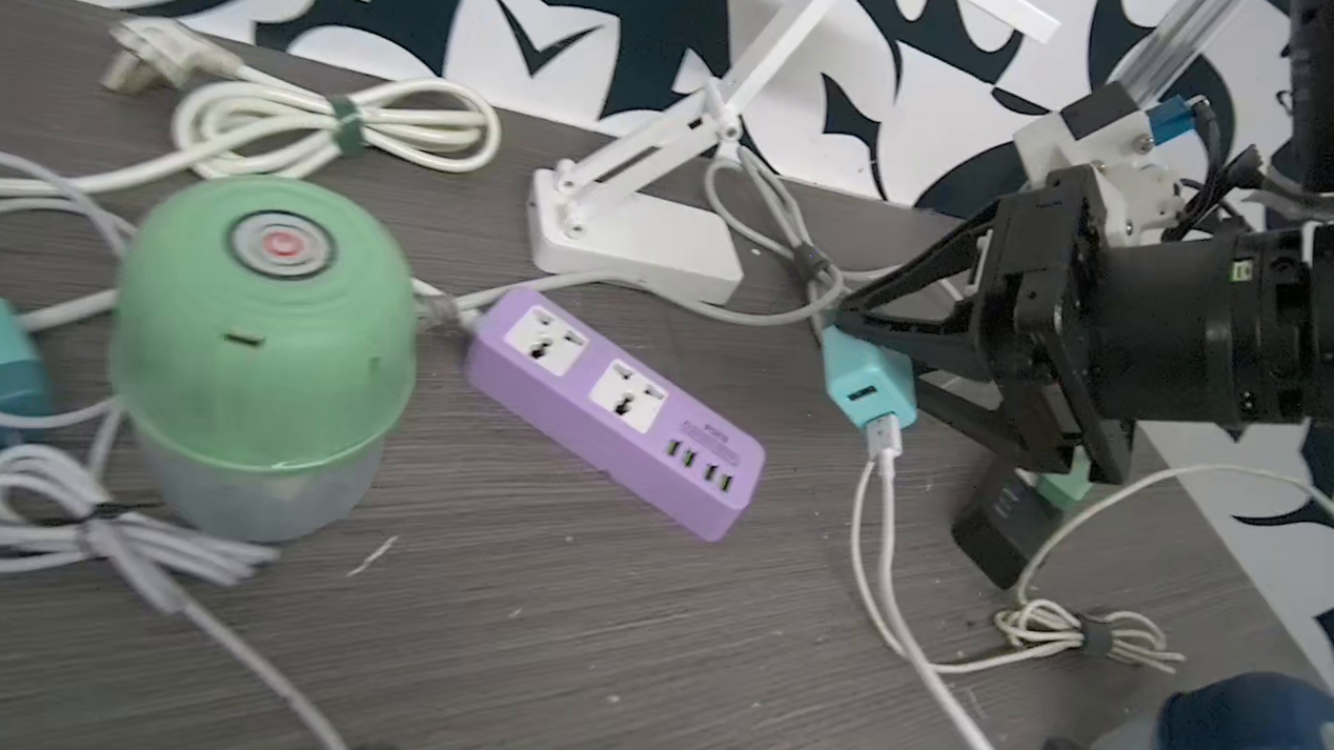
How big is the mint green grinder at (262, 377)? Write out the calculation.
True size ≈ 12.2 cm
Edges: (262, 177), (262, 541)
Apparent size = 541 - 177 = 364 px
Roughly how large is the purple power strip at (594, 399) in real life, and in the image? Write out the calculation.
True size ≈ 15.8 cm
Edges: (480, 322), (748, 502)
Apparent size = sqrt((748 - 480)^2 + (502 - 322)^2) = 323 px
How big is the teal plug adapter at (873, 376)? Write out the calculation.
True size ≈ 3.7 cm
Edges: (825, 378), (913, 376)
Apparent size = sqrt((913 - 825)^2 + (378 - 376)^2) = 88 px
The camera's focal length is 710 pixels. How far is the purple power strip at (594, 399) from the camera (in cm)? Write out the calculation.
Depth = focal length * true size / apparent size = 710 * 15.8 / 323 = 34.7 cm
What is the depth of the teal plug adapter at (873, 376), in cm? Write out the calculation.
Depth = focal length * true size / apparent size = 710 * 3.7 / 88 = 29.9 cm
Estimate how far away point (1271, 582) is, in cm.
64.1
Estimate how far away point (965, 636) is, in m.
0.412
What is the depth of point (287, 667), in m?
0.252
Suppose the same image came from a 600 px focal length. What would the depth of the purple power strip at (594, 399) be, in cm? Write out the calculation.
Depth = focal length * true size / apparent size = 600 * 15.8 / 323 = 29.3 cm
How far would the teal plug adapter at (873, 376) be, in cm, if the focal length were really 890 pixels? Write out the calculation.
Depth = focal length * true size / apparent size = 890 * 3.7 / 88 = 37.4 cm
